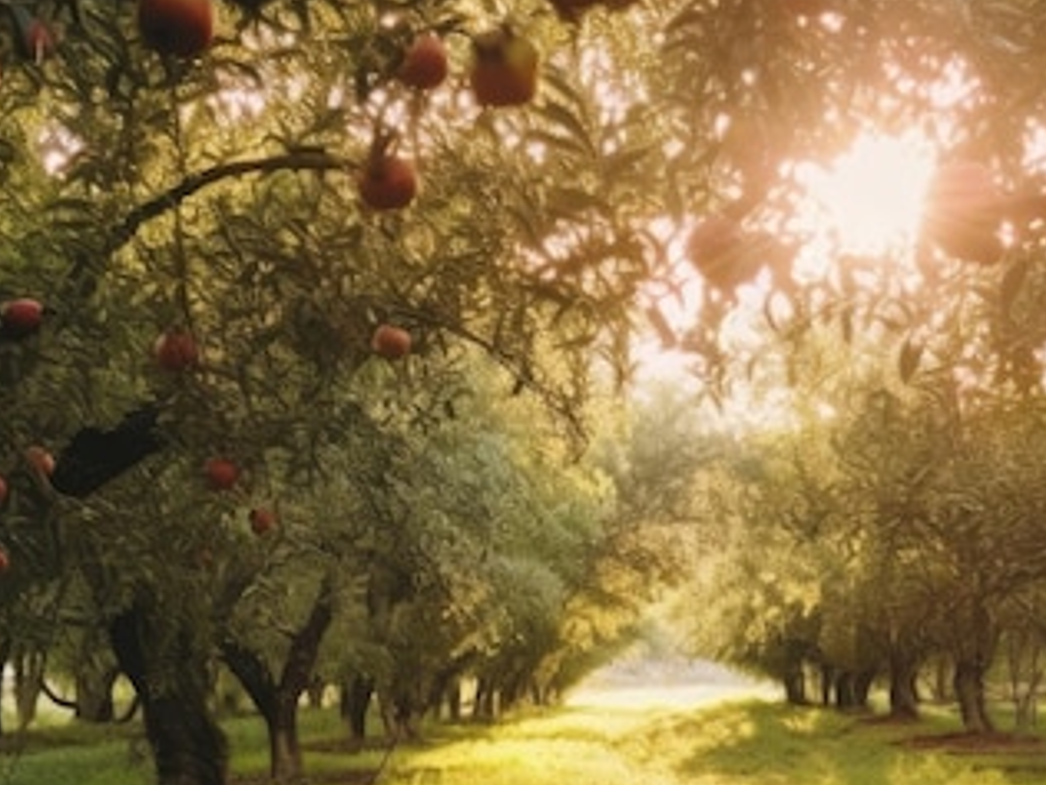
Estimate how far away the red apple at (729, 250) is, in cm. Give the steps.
Edges: (686, 254), (763, 254)
True span ≈ 24.6 cm
Span in pixels = 763 − 686 = 77 px
Focal length ≈ 1470 px
Depth = focal length × true span ÷ span in pixels = 1470 × 24.6 ÷ 77 = 469.6 cm
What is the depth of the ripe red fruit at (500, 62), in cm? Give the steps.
Edges: (504, 26), (504, 109)
True span ≈ 20.8 cm
Span in pixels = 109 − 26 = 83 px
Depth = focal length × true span ÷ span in pixels = 1470 × 20.8 ÷ 83 = 368.4 cm
